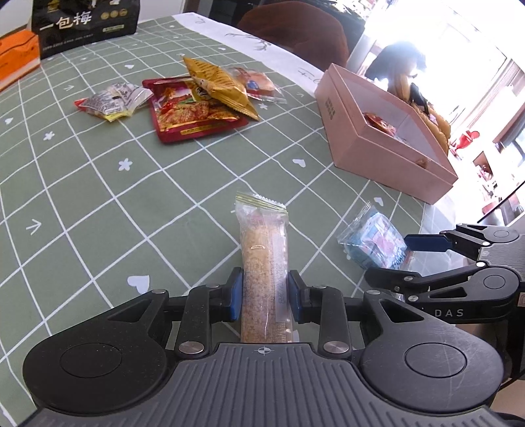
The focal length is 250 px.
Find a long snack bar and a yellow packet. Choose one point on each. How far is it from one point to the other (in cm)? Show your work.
Long snack bar: at (264, 249), depth ≈ 14.8 cm
Yellow packet: at (216, 85), depth ≈ 22.6 cm
Offset across the image ≈ 16.2 cm
Depth offset = 22.6 - 14.8 = 7.8 cm
Distance = √(offset across the image² + depth offset²) = √(16.2² + 7.8²) = 18.0 cm
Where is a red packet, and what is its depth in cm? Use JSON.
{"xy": [194, 114], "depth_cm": 24.3}
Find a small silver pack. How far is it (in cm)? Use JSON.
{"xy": [111, 101], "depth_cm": 20.6}
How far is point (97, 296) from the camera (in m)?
0.13
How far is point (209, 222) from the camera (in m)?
0.19
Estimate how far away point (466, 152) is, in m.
2.98
